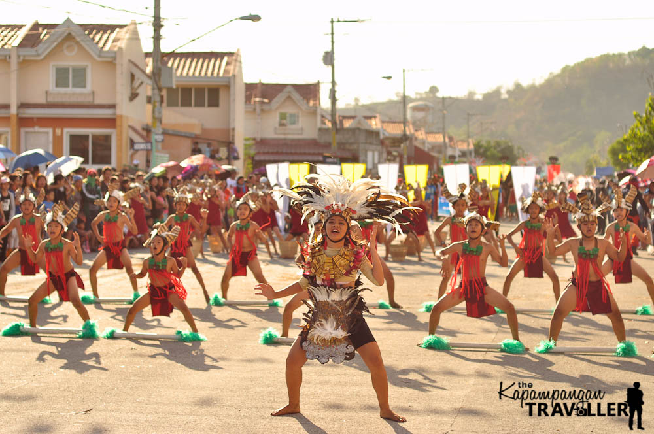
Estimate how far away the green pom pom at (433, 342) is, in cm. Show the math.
Edge pixels: (419, 343), (451, 347)
Actual size: about 33.7 cm
Size in the image = sqrt((451 - 419)^2 + (347 - 343)^2) = 32 px
Focal length: about 830 px
Distance = focal length * actual size / size in the image = 830 * 33.7 / 32 = 874.1 cm
